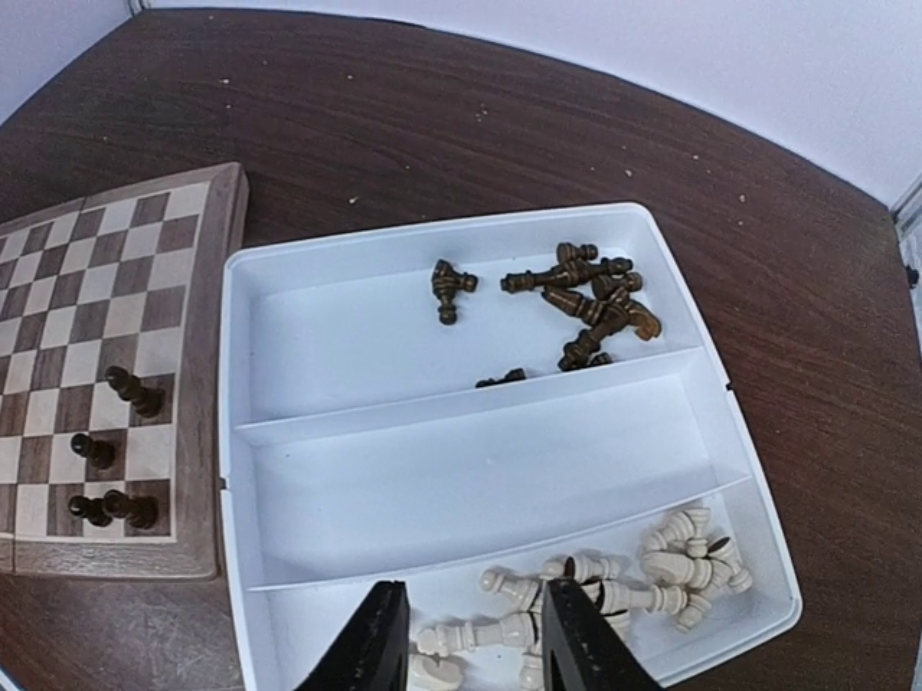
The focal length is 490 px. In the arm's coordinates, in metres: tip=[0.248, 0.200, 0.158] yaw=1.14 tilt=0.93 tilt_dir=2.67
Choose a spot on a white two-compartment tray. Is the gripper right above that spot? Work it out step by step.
White two-compartment tray: at (372, 468)
Spot straight below the gripper: (460, 599)
Gap right in the image ≈ -0.047 m
Gap up in the image ≈ 0.068 m
Image right, in the arm's axes = (cos(yaw), sin(yaw)) = (cos(1.14), sin(1.14)) = (0.418, 0.909)
Image up, in the arm's axes = (-sin(yaw), cos(yaw)) = (-0.909, 0.418)
Move = gap right × image right + gap up × image up = -0.047 × (0.418, 0.909) + 0.068 × (-0.909, 0.418) = (-0.081, -0.014) m
New position = tip + move = (0.248, 0.200) + (-0.081, -0.014) = (0.167, 0.186) m
Length of the move = √((-0.081)² + (-0.014)²) = 0.082 m
Lined up (within 0.02 m)? 0.082 ≥ 0.02, so no
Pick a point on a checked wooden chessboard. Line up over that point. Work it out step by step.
Checked wooden chessboard: at (110, 274)
Spot straight below the gripper: (460, 599)
Gap right in the image ≈ -0.241 m
Gap up in the image ≈ 0.178 m
Image right, in the arm's axes = (cos(yaw), sin(yaw)) = (cos(1.14), sin(1.14)) = (0.418, 0.909)
Image up, in the arm's axes = (-sin(yaw), cos(yaw)) = (-0.909, 0.418)
Move = gap right × image right + gap up × image up = -0.241 × (0.418, 0.909) + 0.178 × (-0.909, 0.418) = (-0.263, -0.145) m
New position = tip + move = (0.248, 0.200) + (-0.263, -0.145) = (-0.015, 0.055) m
Length of the move = √((-0.263)² + (-0.145)²) = 0.300 m
Already lined up (within 0.02 m)? 0.300 ≥ 0.02, so no
